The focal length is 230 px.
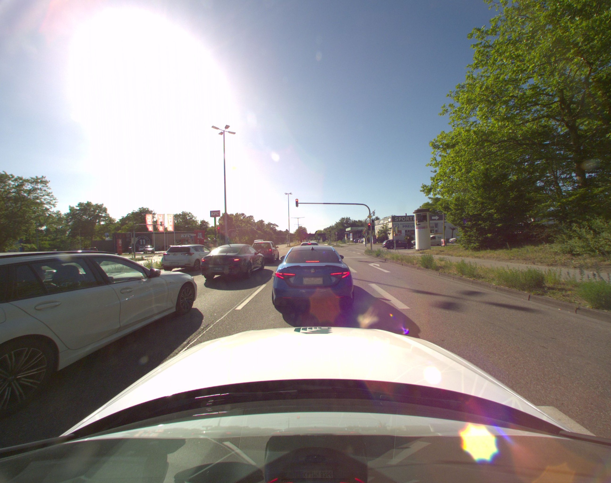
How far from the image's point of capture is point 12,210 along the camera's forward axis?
2178 cm

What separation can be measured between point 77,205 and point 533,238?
111m

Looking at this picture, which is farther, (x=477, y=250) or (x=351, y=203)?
(x=351, y=203)

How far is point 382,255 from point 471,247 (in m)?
5.97

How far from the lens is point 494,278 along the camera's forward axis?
687cm

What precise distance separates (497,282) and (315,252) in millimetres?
5881

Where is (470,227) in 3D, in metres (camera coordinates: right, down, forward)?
(10.94, -0.81, 15.53)

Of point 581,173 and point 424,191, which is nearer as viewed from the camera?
point 581,173

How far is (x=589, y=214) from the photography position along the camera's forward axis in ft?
30.4

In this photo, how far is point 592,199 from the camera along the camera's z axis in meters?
9.09

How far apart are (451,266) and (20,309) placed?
11.7 m

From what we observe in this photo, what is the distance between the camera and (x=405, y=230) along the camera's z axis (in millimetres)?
54948

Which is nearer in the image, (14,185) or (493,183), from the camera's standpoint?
(493,183)

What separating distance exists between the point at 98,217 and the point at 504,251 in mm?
102578

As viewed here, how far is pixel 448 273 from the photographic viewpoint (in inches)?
363

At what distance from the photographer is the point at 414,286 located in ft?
24.4

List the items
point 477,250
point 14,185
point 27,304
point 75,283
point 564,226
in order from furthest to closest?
point 14,185, point 477,250, point 564,226, point 75,283, point 27,304

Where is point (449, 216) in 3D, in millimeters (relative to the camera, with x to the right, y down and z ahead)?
(9800, -1667, 16023)

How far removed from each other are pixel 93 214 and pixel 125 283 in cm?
10197

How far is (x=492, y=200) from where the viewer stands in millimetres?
13267

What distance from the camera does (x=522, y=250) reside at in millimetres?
12052

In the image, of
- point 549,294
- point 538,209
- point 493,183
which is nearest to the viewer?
point 549,294

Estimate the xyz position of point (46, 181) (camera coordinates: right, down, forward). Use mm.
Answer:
(-25352, -5622, 22019)
